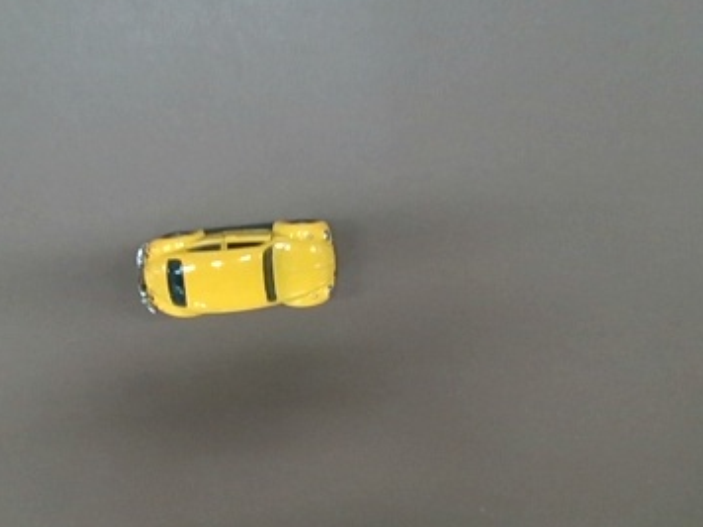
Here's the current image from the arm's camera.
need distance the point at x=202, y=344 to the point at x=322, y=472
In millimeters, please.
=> Around 110 mm.
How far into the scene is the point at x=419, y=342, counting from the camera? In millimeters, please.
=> Around 457 mm.
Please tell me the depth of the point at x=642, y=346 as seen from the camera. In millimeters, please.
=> Around 478 mm.
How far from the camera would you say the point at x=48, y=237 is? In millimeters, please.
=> Around 409 mm.
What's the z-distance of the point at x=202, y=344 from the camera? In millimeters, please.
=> Around 437 mm.
